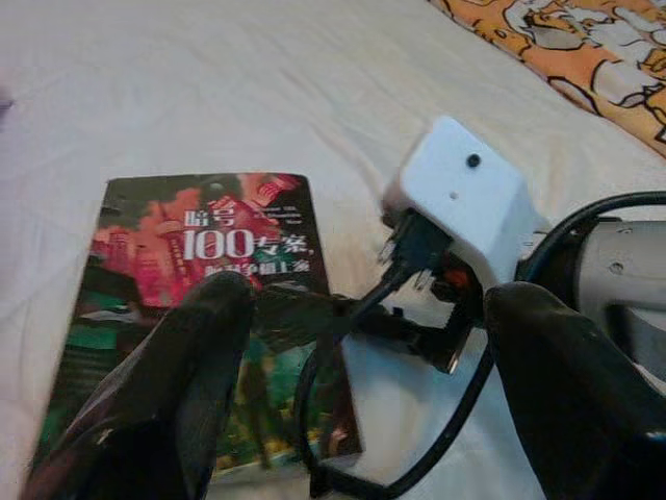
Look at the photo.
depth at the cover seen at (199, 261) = 24.2cm
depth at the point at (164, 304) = 22.1cm
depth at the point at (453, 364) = 20.2cm
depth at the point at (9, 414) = 18.1cm
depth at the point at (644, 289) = 14.1cm
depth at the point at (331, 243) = 29.5cm
